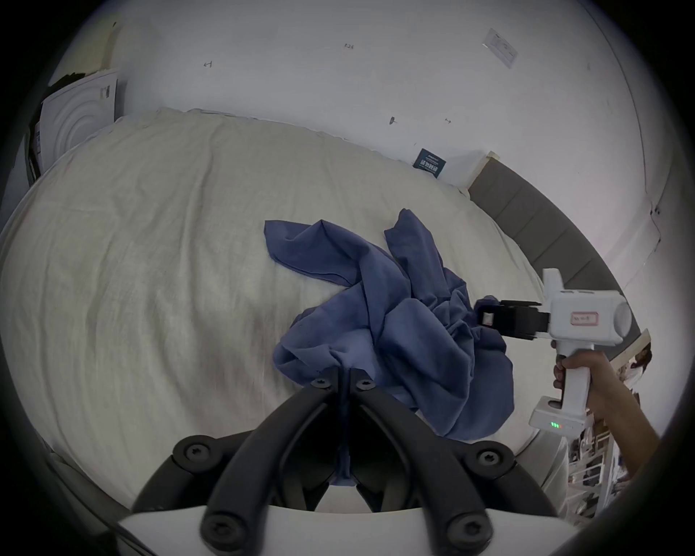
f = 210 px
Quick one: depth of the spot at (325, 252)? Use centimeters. 24.4
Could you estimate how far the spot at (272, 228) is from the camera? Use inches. 9.7
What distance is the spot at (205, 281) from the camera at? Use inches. 7.0
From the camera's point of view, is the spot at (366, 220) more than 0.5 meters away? no
